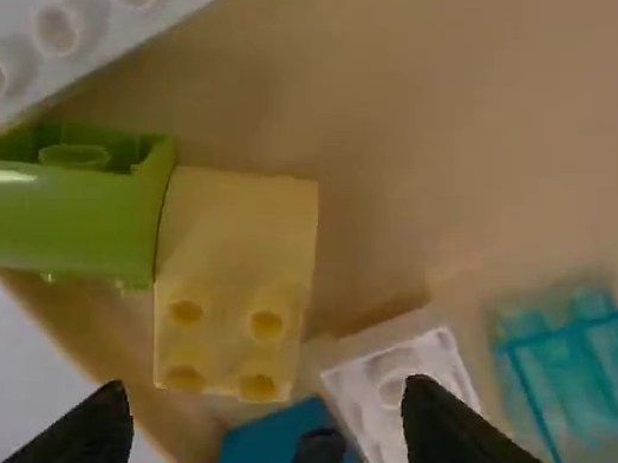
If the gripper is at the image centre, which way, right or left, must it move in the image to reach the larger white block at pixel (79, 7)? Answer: left
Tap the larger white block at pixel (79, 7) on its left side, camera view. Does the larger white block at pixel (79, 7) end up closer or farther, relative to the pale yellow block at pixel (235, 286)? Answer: closer
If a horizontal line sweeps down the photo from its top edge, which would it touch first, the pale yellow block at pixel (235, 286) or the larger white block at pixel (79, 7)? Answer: the larger white block
